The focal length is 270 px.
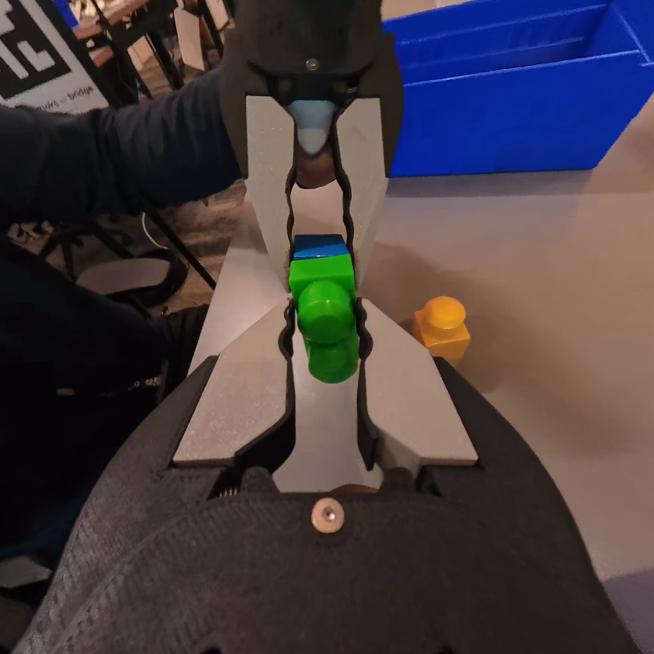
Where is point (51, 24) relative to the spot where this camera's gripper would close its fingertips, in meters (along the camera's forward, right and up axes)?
(0.371, -0.524, 0.563)

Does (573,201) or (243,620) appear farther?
(573,201)

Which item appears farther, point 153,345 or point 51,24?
point 51,24

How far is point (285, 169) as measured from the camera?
147 millimetres

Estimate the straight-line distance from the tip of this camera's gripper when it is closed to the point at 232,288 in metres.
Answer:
0.203

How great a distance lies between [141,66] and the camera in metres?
3.701

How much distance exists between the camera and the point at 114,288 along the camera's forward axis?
1.837 feet

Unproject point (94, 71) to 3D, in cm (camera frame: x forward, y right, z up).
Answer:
(58.2, -49.4, 54.3)

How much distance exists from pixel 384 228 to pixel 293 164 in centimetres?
19.5

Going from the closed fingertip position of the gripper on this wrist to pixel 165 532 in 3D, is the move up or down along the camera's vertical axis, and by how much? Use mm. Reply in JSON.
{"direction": "down", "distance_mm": 50}

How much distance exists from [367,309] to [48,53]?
2.924ft

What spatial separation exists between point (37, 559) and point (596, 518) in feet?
2.385

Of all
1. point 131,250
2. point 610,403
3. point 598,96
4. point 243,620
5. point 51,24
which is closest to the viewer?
point 243,620

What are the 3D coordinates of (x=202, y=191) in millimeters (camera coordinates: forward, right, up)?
(317, -144, 156)

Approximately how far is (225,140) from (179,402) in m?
0.280

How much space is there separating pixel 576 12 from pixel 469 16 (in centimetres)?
11.9

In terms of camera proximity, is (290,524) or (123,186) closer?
(290,524)

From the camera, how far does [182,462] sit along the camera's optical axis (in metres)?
0.062

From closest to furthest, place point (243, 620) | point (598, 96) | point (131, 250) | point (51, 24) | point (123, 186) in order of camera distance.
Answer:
point (243, 620), point (598, 96), point (123, 186), point (51, 24), point (131, 250)

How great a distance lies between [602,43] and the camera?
1.055 ft

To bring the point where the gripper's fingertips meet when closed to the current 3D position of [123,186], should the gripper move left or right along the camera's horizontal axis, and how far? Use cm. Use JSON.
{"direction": "left", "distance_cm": 23.5}

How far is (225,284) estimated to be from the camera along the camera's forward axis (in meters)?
0.328

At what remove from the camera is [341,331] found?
12.4 centimetres

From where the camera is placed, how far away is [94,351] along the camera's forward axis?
0.355m

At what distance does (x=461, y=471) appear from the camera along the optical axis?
2.41 inches

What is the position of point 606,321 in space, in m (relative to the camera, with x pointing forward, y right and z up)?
(0.215, 0.219, 0.004)

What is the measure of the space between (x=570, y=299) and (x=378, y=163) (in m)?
0.204
